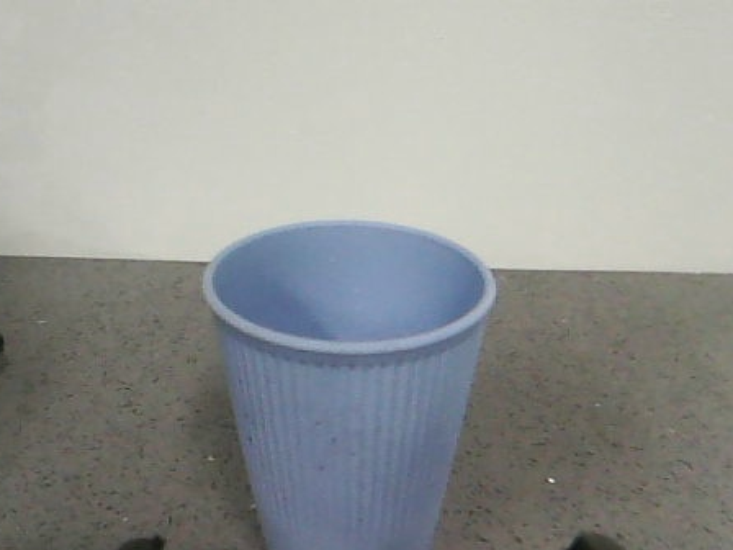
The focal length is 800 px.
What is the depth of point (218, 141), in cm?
44.9
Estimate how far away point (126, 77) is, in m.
0.43
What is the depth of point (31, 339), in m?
0.40
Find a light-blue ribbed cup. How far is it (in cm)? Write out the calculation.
Position in the image: (352, 320)
Endpoints: (239, 437), (470, 382)
Span in pixels = √((470 - 239)² + (437 - 382)²) = 237 px
True span ≈ 6.9 cm
Distance from the camera = focal length · true span / span in pixels = 800 · 6.9 / 237 = 23.3 cm
